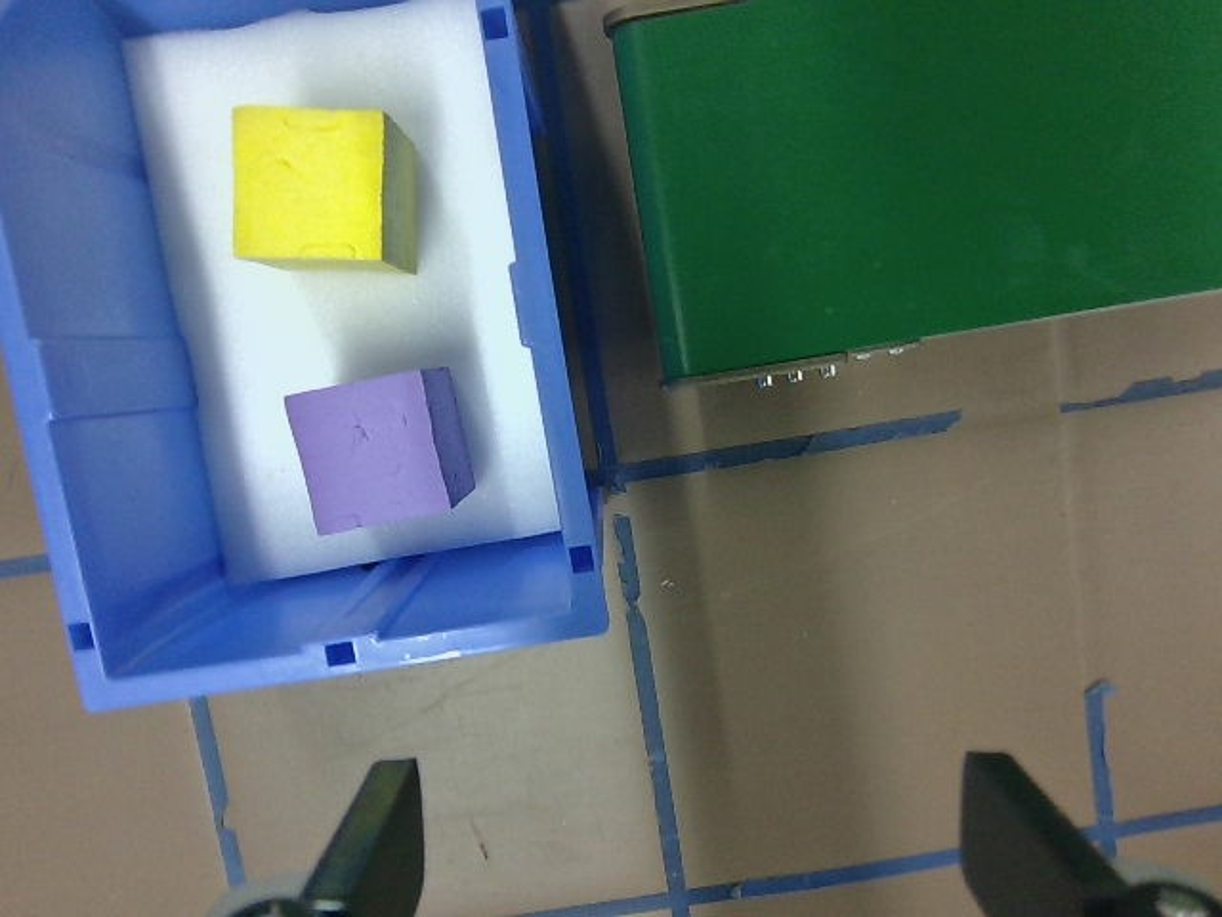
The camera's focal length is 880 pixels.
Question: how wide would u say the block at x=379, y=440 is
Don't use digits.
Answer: Seven centimetres

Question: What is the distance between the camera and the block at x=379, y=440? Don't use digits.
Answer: Thirty-six centimetres

